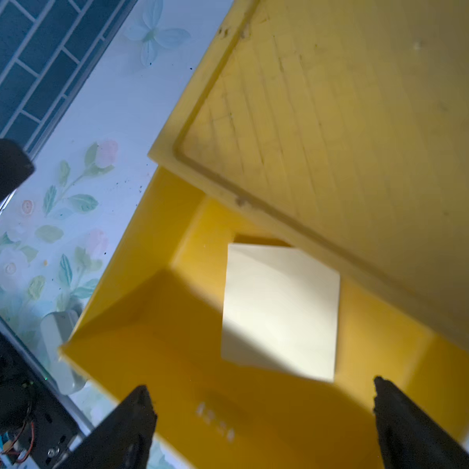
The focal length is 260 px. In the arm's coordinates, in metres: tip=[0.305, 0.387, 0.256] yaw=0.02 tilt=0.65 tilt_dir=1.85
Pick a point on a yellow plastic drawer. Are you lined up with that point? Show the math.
Yellow plastic drawer: at (405, 132)
Spot straight below the gripper: (265, 378)
Gap right in the image ≈ 0.062 m
Gap up in the image ≈ 0.097 m
Image right, in the arm's axes = (cos(yaw), sin(yaw)) = (cos(0.02), sin(0.02)) = (1.000, 0.020)
Image up, in the arm's axes = (-sin(yaw), cos(yaw)) = (-0.020, 1.000)
Move = gap right · image right + gap up · image up = 0.062 · (1.000, 0.020) + 0.097 · (-0.020, 1.000) = (0.060, 0.098) m
Goal = tip + move = (0.305, 0.387) + (0.060, 0.098) = (0.365, 0.485) m
Distance to move = √(0.060² + 0.098²) = 0.115 m
Lined up (within 0.02 m)? 0.115 ≥ 0.02, so no
